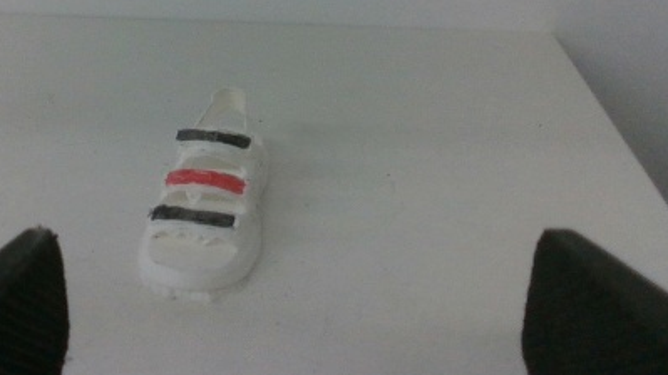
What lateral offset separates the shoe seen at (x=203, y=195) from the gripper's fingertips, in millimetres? 32 mm to the left.
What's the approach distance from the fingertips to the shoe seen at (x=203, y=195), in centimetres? 23.1 cm.
